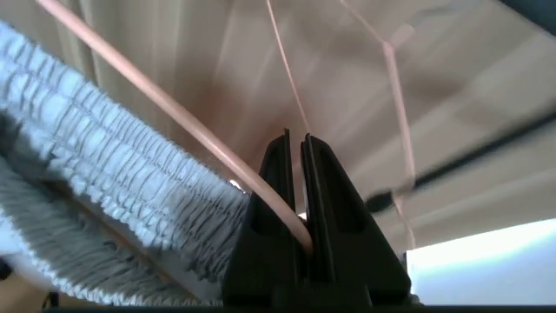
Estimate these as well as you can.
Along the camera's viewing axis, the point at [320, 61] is four hundred ninety-nine millimetres out.
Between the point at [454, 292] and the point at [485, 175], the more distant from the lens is the point at [454, 292].
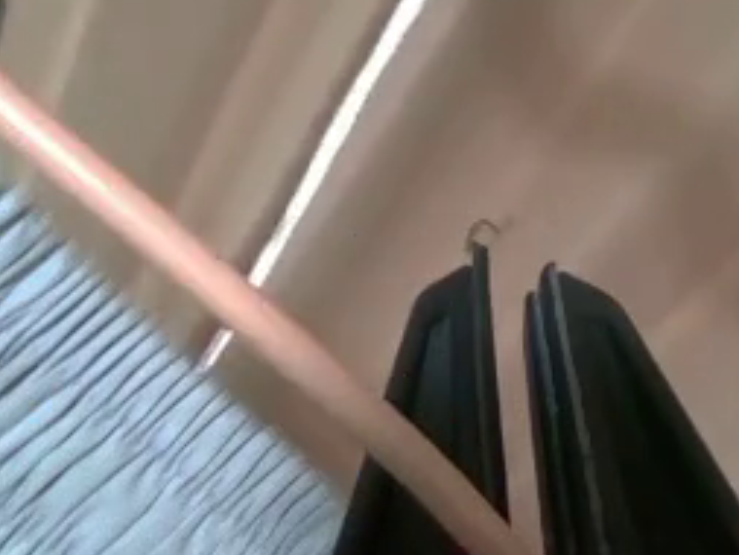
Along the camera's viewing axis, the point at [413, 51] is five hundred forty-five millimetres out.
